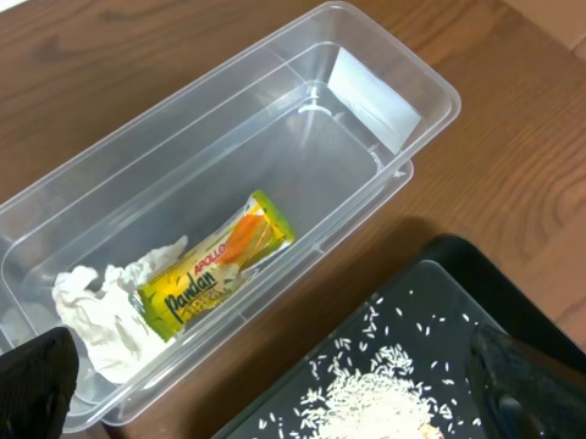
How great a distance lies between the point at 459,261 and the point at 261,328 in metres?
0.166

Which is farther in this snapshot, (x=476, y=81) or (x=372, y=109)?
(x=476, y=81)

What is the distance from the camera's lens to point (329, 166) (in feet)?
1.211

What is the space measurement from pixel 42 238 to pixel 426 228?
308 millimetres

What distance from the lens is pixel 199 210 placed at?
33.8 centimetres

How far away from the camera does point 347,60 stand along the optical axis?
13.06 inches

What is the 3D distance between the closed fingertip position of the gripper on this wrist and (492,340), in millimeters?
52

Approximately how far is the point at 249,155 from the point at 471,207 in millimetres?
209

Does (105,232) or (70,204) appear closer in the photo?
(70,204)

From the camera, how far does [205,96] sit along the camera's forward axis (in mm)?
277

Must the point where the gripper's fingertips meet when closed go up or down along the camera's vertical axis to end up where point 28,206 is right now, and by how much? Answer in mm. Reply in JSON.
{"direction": "up", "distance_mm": 42}

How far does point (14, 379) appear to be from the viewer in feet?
0.227

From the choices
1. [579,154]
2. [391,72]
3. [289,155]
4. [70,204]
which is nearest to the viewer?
[70,204]

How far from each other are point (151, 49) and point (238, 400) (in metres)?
0.346

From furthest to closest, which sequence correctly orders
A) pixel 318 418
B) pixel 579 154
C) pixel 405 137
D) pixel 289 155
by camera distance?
1. pixel 579 154
2. pixel 289 155
3. pixel 405 137
4. pixel 318 418

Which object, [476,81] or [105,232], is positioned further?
[476,81]

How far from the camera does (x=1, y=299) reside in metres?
0.216

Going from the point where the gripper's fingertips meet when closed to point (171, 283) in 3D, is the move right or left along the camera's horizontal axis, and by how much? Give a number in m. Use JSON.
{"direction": "left", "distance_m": 0.079}

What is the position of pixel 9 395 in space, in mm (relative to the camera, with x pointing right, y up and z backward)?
(-52, -32, -68)

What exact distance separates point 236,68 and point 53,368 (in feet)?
0.790

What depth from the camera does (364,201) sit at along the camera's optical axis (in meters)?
0.289

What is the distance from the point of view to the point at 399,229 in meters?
0.356

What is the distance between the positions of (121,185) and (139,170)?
0.059ft

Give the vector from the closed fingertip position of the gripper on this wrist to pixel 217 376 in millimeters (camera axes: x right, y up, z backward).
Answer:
(-49, -82, -196)

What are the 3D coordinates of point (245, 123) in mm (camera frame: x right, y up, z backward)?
(-42, 85, -349)

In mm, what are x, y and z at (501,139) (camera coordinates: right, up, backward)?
(206, 80, -407)

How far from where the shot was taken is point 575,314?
34.7 centimetres
